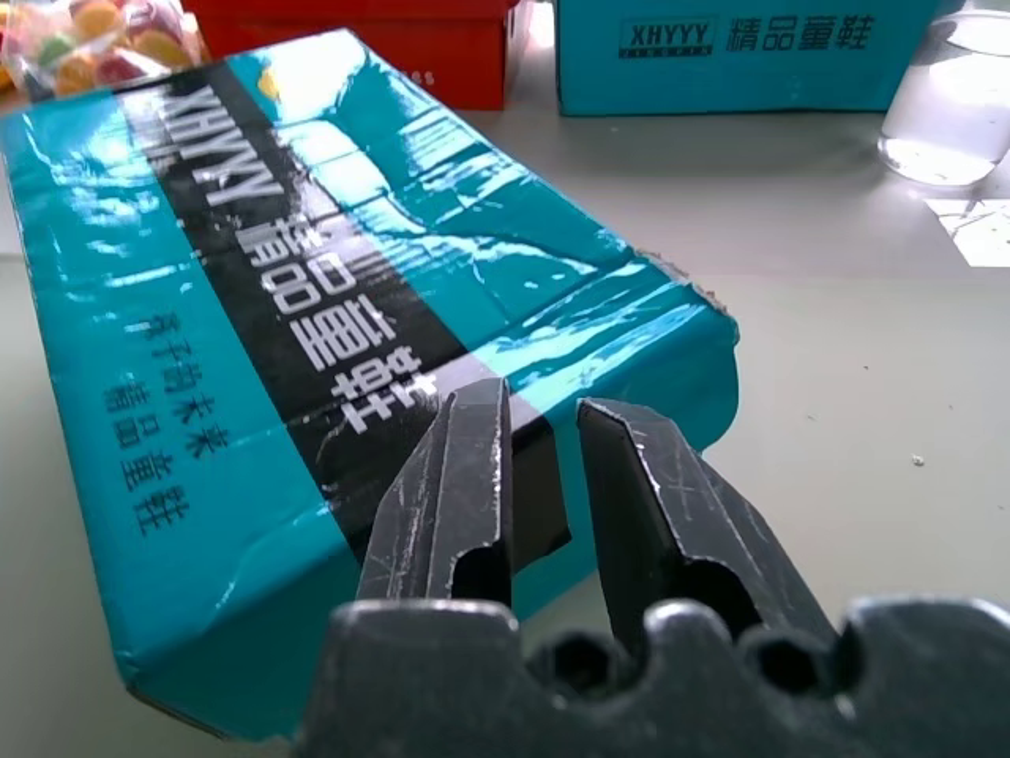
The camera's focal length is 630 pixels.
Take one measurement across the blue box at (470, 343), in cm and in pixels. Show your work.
True size ≈ 14.2 cm
Endpoints: (66, 441), (695, 290)
Size in pixels = sqrt((695 - 66)^2 + (441 - 290)^2) = 647 px
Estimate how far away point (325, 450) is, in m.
0.122
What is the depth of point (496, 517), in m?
0.065
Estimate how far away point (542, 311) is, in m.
0.144
